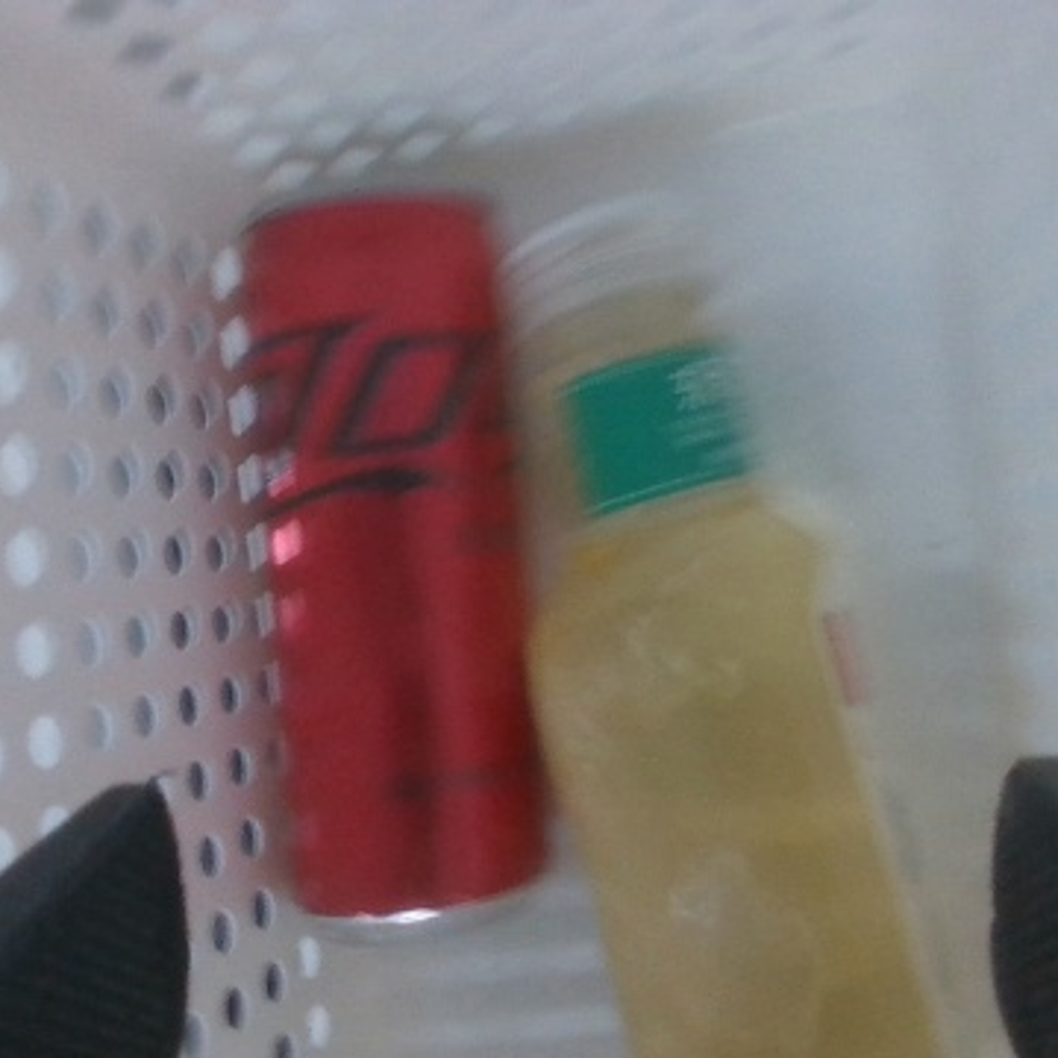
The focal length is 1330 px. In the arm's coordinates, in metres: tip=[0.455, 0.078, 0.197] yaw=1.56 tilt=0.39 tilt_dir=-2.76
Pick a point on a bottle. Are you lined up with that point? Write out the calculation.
Bottle: at (683, 700)
Going straight down, the gripper lands at: (674, 701)
Gap right in the picture ~ 0.001 m
Gap up in the picture ~ 0.001 m
Picture right, in the arm's axes = (cos(yaw), sin(yaw)) = (cos(1.56), sin(1.56)) = (0.011, 1.000)
Picture up, in the arm's axes = (-sin(yaw), cos(yaw)) = (-1.000, 0.011)
Move = gap right * picture right + gap up * picture up = 0.001 * (0.011, 1.000) + 0.001 * (-1.000, 0.011) = (-0.001, 0.001) m
New position = tip + move = (0.455, 0.078) + (-0.001, 0.001) = (0.454, 0.079) m
Length of the move = sqrt((-0.001)**2 + 0.001**2) = 0.001 m
Lined up (within 0.02 m)? 0.001 < 0.02, so yes
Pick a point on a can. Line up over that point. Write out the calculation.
Can: at (371, 368)
Going straight down, the gripper lands at: (674, 701)
Gap right in the picture ~ -0.059 m
Gap up in the picture ~ 0.063 m
Picture right, in the arm's axes = (cos(yaw), sin(yaw)) = (cos(1.56), sin(1.56)) = (0.011, 1.000)
Picture up, in the arm's axes = (-sin(yaw), cos(yaw)) = (-1.000, 0.011)
Move = gap right * picture right + gap up * picture up = -0.059 * (0.011, 1.000) + 0.063 * (-1.000, 0.011) = (-0.064, -0.058) m
New position = tip + move = (0.455, 0.078) + (-0.064, -0.058) = (0.391, 0.020) m
Length of the move = sqrt((-0.064)**2 + (-0.058)**2) = 0.086 m
Lined up to begin with (within 0.02 m)? 0.086 >= 0.02, so no
